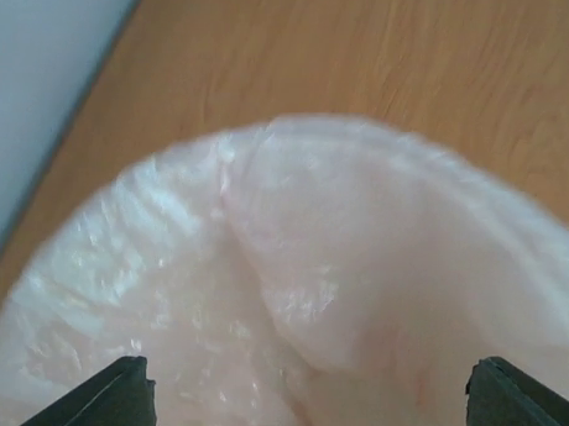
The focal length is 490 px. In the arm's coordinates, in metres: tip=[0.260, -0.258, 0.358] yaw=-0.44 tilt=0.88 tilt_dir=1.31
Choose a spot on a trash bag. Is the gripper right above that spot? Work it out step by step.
Trash bag: pixel (313, 275)
Spot straight below the gripper: (401, 422)
Offset right in the image ≈ -0.030 m
Offset up in the image ≈ 0.066 m
Image right, in the arm's axes = (cos(yaw), sin(yaw)) = (cos(-0.44), sin(-0.44)) = (0.905, -0.426)
Image up, in the arm's axes = (-sin(yaw), cos(yaw)) = (0.426, 0.905)
Move = offset right × image right + offset up × image up = -0.030 × (0.905, -0.426) + 0.066 × (0.426, 0.905) = (0.001, 0.073) m
Goal = tip + move = (0.260, -0.258) + (0.001, 0.073) = (0.261, -0.185) m
Length of the move = √(0.001² + 0.073²) = 0.073 m
Lined up (within 0.02 m)? 0.073 ≥ 0.02, so no
